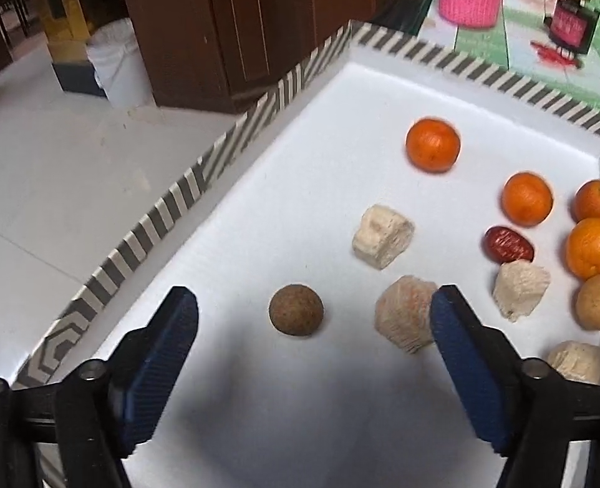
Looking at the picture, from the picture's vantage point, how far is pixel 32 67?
2.183 m

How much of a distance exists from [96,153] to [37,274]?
614 millimetres

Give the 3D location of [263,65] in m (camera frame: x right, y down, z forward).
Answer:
(-0.150, -0.700, 1.403)

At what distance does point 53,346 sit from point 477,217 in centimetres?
21.4

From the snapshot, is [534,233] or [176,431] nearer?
[176,431]

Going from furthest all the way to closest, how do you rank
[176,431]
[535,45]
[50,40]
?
[50,40] > [535,45] > [176,431]

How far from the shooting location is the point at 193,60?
1.338 meters

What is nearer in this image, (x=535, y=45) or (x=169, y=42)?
(x=535, y=45)

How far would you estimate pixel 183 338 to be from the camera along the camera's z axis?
10.4 cm

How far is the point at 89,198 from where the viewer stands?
130.5 cm

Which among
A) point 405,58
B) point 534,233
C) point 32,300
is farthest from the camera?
point 32,300

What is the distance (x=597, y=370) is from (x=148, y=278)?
204 mm

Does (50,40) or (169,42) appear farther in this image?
(50,40)

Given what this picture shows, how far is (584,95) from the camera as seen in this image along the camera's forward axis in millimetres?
276

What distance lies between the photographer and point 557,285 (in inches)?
6.68

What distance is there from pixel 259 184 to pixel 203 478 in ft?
0.499

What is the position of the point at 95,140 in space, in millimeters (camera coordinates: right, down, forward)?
(-926, -434, 1512)

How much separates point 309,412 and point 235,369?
36 mm

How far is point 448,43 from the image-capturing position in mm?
335

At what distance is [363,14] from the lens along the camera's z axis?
44.75 inches

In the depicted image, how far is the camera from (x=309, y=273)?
0.182 m

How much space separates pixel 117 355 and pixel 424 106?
0.249 metres

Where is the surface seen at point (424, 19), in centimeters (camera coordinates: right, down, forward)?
(14.4, -25.6, 37.2)
